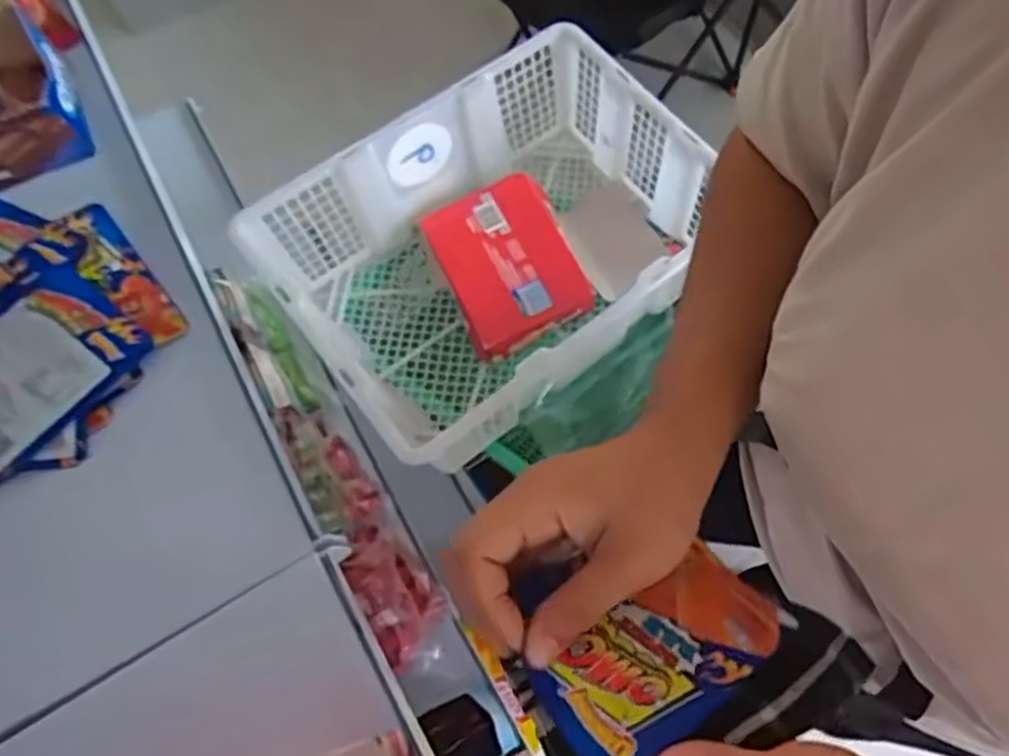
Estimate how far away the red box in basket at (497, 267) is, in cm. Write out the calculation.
Opposite edges: (468, 193), (539, 335)
Real span ≈ 19.6 cm
Span in the image = sqrt((539 - 468)^2 + (335 - 193)^2) = 159 px
Focal length ≈ 740 px
Depth = focal length * real span / span in the image = 740 * 19.6 / 159 = 91.2 cm
